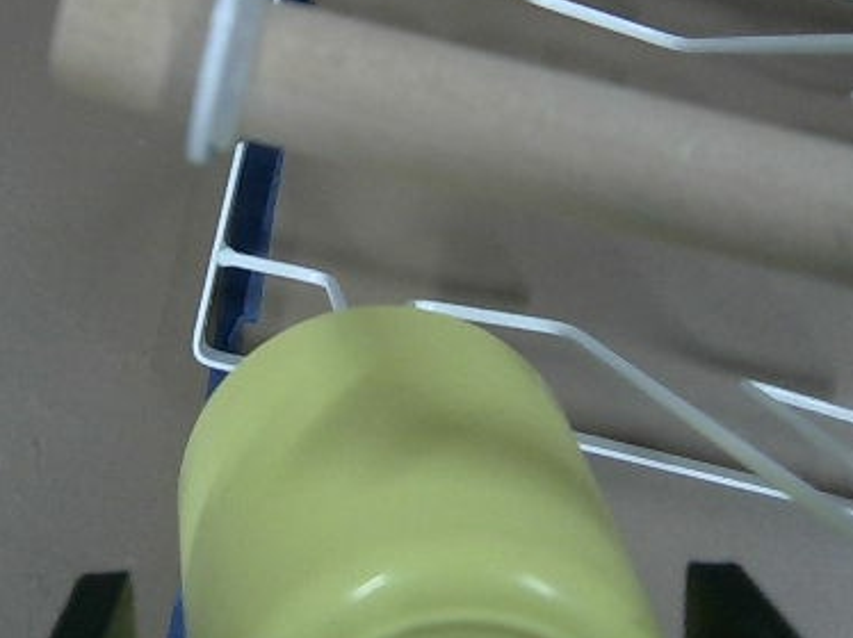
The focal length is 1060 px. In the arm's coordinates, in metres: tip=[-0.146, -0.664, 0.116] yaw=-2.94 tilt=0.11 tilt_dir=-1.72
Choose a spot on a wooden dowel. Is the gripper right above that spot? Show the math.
Wooden dowel: at (619, 156)
Spot straight below the gripper: (404, 604)
Error right in the image ≈ 0.015 m
Error up in the image ≈ 0.064 m
Image right, in the arm's axes = (cos(yaw), sin(yaw)) = (cos(-2.94), sin(-2.94)) = (-0.980, -0.200)
Image up, in the arm's axes = (-sin(yaw), cos(yaw)) = (0.200, -0.980)
Move = error right × image right + error up × image up = 0.015 × (-0.980, -0.200) + 0.064 × (0.200, -0.980) = (-0.002, -0.066) m
New position = tip + move = (-0.146, -0.664) + (-0.002, -0.066) = (-0.148, -0.730) m
Distance to move = √((-0.002)² + (-0.066)²) = 0.066 m
Lined up (within 0.02 m)? 0.066 ≥ 0.02, so no
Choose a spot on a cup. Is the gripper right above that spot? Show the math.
Cup: at (413, 522)
Spot straight below the gripper: (404, 604)
Error right in the image ≈ -0.002 m
Error up in the image ≈ 0.024 m
Image right, in the arm's axes = (cos(yaw), sin(yaw)) = (cos(-2.94), sin(-2.94)) = (-0.980, -0.200)
Image up, in the arm's axes = (-sin(yaw), cos(yaw)) = (0.200, -0.980)
Move = error right × image right + error up × image up = -0.002 × (-0.980, -0.200) + 0.024 × (0.200, -0.980) = (0.007, -0.023) m
New position = tip + move = (-0.146, -0.664) + (0.007, -0.023) = (-0.139, -0.687) m
Distance to move = √(0.007² + (-0.023)²) = 0.024 m
Lined up (within 0.02 m)? 0.024 ≥ 0.02, so no
